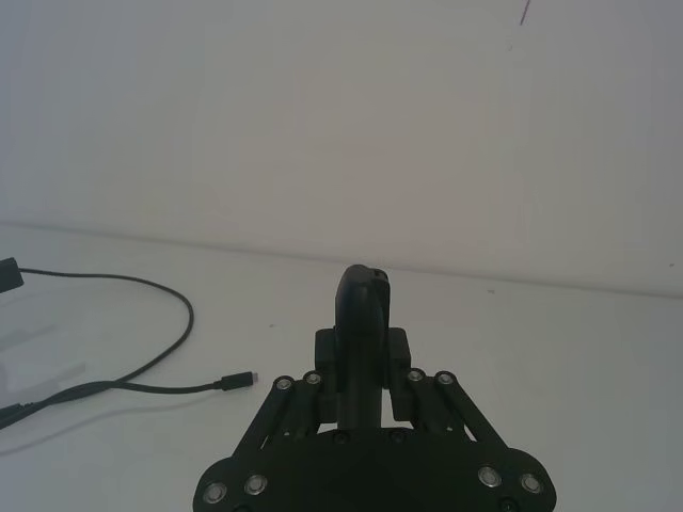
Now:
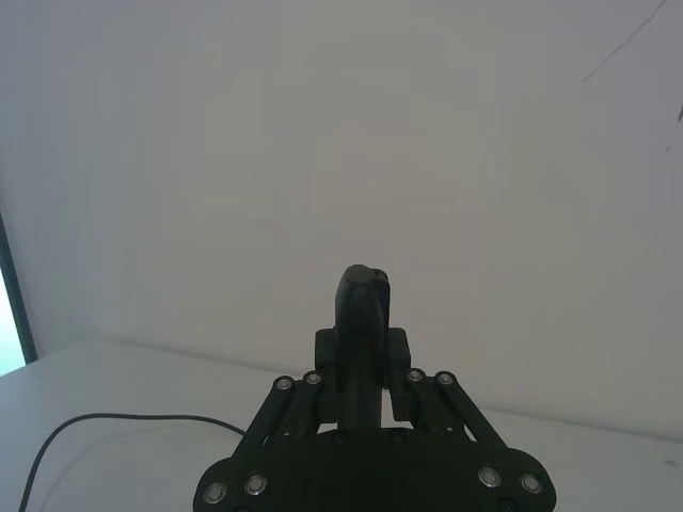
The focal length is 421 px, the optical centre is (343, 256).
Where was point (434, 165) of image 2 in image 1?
[337, 44]
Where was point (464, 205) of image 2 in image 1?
[362, 83]
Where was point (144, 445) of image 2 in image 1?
[71, 295]
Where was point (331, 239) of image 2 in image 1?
[243, 113]
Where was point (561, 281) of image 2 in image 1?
[438, 154]
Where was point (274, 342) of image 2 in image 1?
[191, 215]
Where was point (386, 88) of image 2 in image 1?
out of view
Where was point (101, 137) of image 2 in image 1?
out of view
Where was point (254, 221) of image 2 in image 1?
[166, 93]
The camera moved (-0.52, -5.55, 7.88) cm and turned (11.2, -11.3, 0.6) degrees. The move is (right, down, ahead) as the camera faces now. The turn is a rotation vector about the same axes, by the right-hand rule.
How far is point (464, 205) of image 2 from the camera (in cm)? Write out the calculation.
Match in image 1: (362, 83)
Lens distortion: small
Without the rotation = (362, 83) rotated by (-11.2, 11.3, -0.6) degrees = (442, 169)
Shift in y = 169 − 205 = -36 px
Pixels from centre = 169 − 256 = -87 px
Depth = (focal length × move down − pixels from centre × move ahead) ÷ shift = (421 × (-5.55) − (-87) × 7.88) ÷ (-36) = (-2336.55 − (-685.56)) ÷ (-36) = -1650.99 ÷ (-36) = 45.9 cm
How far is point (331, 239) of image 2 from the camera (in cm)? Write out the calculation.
Match in image 1: (243, 113)
Lens distortion: small
Without the rotation = (243, 113) rotated by (-11.2, 11.3, -0.6) degrees = (330, 203)
Shift in y = 203 − 239 = -36 px
Pixels from centre = 203 − 256 = -53 px
Depth = (focal length × move down − pixels from centre × move ahead) ÷ shift = (421 × (-5.55) − (-53) × 7.88) ÷ (-36) = (-2336.55 − (-417.64)) ÷ (-36) = -1918.91 ÷ (-36) = 53.3 cm
